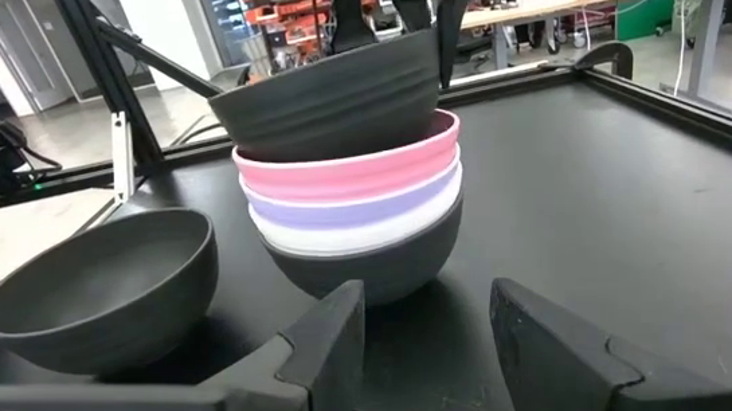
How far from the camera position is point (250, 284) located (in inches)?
15.41

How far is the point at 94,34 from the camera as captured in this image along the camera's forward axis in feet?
2.196

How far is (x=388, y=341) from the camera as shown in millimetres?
290

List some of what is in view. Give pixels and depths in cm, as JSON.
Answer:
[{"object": "pink bowl", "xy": [357, 169], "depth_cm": 23.0}, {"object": "black bowl", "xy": [331, 102], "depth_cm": 22.8}, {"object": "dark bowl", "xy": [371, 266], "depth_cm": 25.7}]

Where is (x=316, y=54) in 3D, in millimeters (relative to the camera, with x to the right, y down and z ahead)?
(-266, -819, 2399)

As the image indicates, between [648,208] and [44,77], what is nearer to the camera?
[648,208]

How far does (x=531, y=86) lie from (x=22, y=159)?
2.904 ft

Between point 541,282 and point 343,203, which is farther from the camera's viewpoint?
point 541,282

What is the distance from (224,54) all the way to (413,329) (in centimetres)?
568.7

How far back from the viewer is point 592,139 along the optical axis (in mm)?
488

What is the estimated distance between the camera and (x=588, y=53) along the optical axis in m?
0.695

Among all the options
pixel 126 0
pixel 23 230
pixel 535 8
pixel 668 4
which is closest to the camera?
pixel 535 8

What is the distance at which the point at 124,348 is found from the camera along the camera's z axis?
0.270 meters

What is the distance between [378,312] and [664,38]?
481.7 centimetres

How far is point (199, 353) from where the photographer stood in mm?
326

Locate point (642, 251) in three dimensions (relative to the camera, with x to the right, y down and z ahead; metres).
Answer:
(0.202, 0.034, 0.303)

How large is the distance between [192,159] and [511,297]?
771 millimetres

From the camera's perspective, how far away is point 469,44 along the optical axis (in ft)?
10.762
